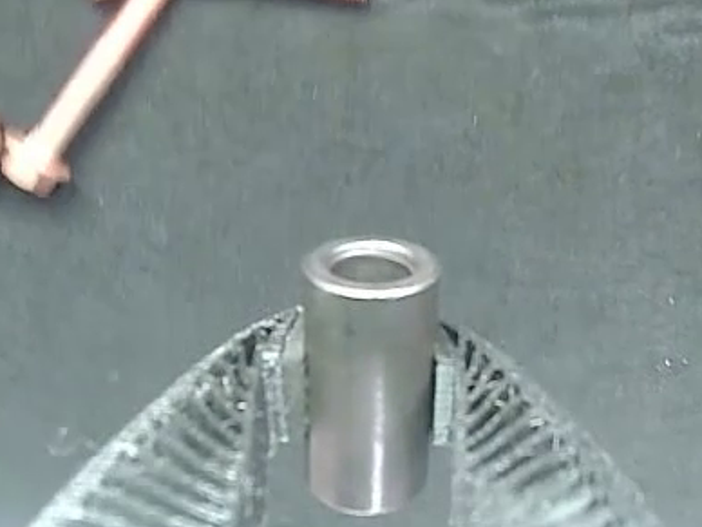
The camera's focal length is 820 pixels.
Out of point (590,364) and the grey sleeve at pixel (371,415), which is closer in? Answer: The grey sleeve at pixel (371,415) is closest.
Give me the depth of point (397,192). Report lengths in centimeters. Answer: Somewhere near 24.9 cm.
Estimate depth: point (116,350). Report lengths in centimeters. Answer: Around 26.8 cm.
Depth reading at point (152,140) (centimeters)? Answer: Maybe 25.4 cm.
Tell me the distance between the camera and point (371,404). Report lengths in centimeters. Answer: Its depth is about 11.8 cm.
Let me know the depth of point (398,183). Report lengths in centimeters. Answer: It's about 24.9 cm away.
